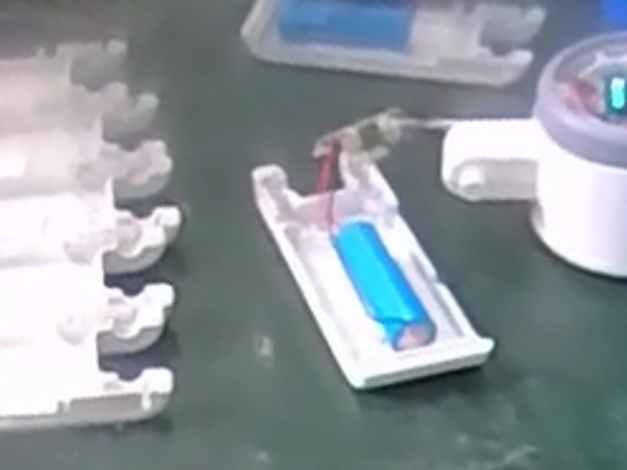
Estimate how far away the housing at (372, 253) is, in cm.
46.8
